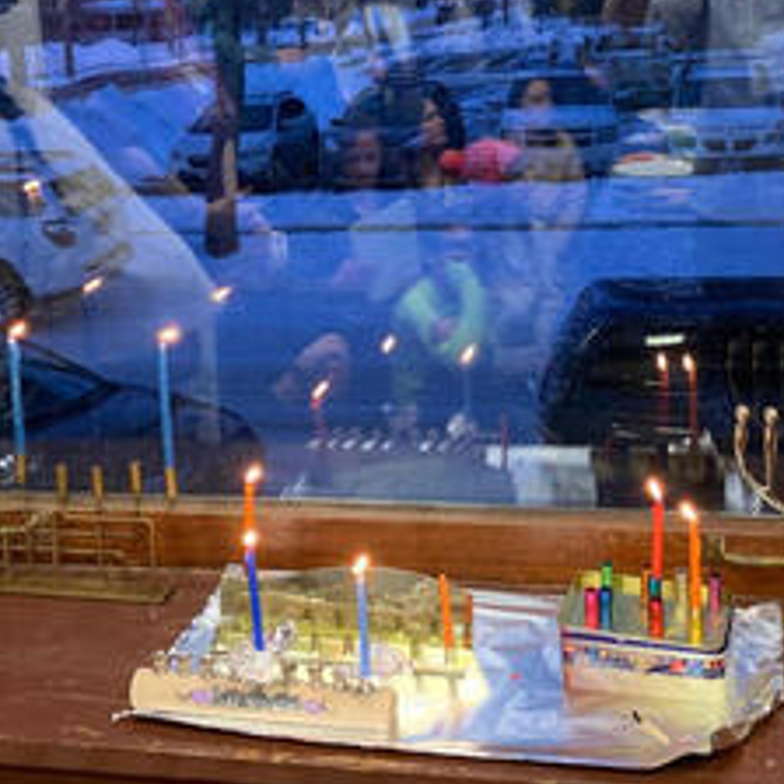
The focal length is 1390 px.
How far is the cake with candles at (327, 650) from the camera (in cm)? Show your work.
Opposite edges: (139, 667), (480, 704)
True span ≈ 31.2 cm
Apparent span = sqrt((480 - 139)^2 + (704 - 667)^2) = 343 px
Distance = focal length * true span / apparent span = 1390 * 31.2 / 343 = 126.4 cm
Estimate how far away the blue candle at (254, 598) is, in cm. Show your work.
Opposite edges: (249, 529), (258, 652)
True span ≈ 11.2 cm
Apparent span = sqrt((258 - 249)^2 + (652 - 529)^2) = 123 px
Distance = focal length * true span / apparent span = 1390 * 11.2 / 123 = 126.6 cm
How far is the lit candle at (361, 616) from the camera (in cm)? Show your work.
Opposite edges: (360, 554), (363, 677)
True span ≈ 11.1 cm
Apparent span = sqrt((363 - 360)^2 + (677 - 554)^2) = 123 px
Distance = focal length * true span / apparent span = 1390 * 11.1 / 123 = 125.4 cm
